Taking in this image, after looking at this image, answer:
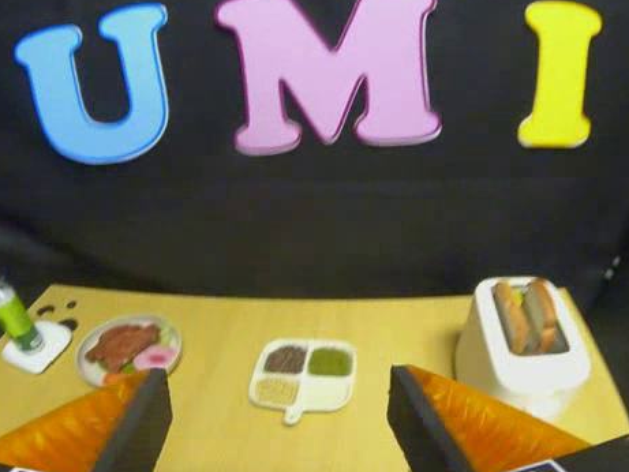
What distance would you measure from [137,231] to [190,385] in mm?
376

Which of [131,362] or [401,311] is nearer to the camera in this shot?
[131,362]

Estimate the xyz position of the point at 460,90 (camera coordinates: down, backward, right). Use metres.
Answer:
(-0.268, -0.671, 0.244)

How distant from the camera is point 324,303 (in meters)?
0.86

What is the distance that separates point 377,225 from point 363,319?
0.649 ft

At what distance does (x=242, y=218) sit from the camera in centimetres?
81.7

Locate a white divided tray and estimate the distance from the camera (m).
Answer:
(303, 375), 0.646 m

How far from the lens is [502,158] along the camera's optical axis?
2.411ft

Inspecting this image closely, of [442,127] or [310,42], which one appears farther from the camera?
[442,127]

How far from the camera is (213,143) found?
737 mm

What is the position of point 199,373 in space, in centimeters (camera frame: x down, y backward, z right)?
(26.0, -68.3, -18.2)

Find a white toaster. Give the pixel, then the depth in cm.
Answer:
(538, 373), 41.8 cm

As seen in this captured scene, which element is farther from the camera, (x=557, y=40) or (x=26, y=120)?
(x=26, y=120)

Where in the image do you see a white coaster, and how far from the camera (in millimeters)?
(44, 356), 699 millimeters

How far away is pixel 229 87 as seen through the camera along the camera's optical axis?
0.68 m

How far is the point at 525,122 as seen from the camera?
0.70 metres

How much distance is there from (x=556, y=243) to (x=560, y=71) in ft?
1.29

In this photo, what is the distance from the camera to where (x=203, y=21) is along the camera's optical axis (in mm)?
618

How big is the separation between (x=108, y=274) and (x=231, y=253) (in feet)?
0.98

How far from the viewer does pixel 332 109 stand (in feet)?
2.29
